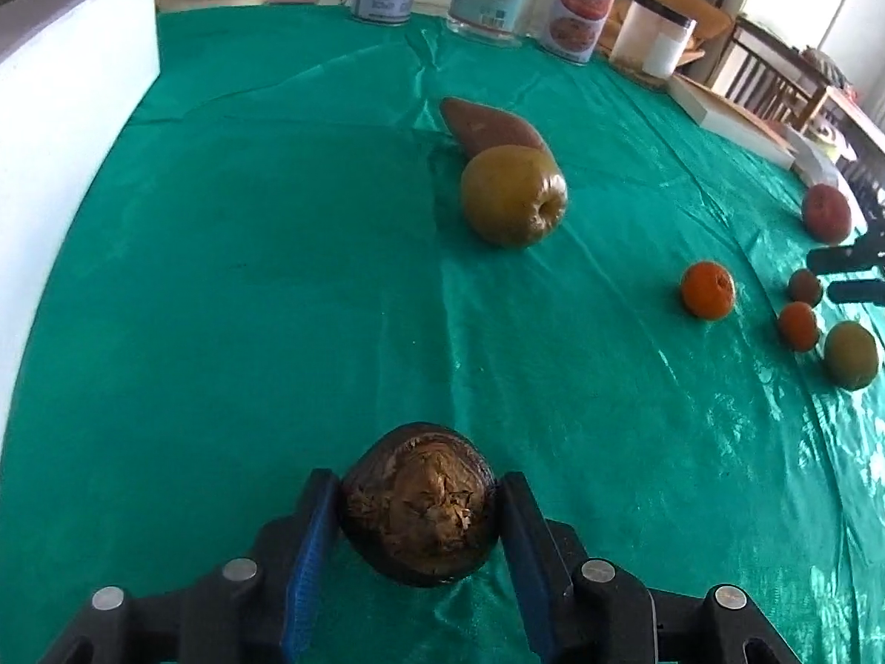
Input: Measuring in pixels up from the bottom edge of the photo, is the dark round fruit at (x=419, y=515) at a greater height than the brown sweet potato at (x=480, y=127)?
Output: No
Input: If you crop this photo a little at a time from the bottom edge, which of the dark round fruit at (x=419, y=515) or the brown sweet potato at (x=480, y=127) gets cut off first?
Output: The dark round fruit
